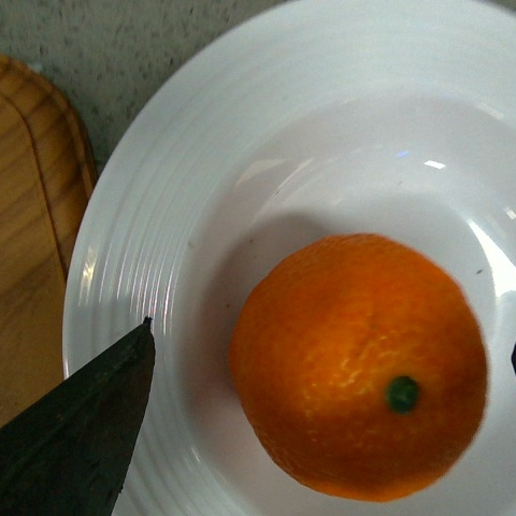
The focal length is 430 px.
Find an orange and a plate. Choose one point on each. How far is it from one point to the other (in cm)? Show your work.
Orange: at (359, 364), depth ≈ 9.2 cm
Plate: at (376, 129), depth ≈ 14.9 cm
Difference in the image plane ≈ 7.0 cm
Depth difference = 14.9 − 9.2 = 5.7 cm
Straight-line distance = √(difference in the image plane² + depth difference²) = √(7.0² + 5.7²) = 9.0 cm
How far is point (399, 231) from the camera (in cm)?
16.3
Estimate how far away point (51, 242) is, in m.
0.13
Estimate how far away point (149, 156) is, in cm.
11.7
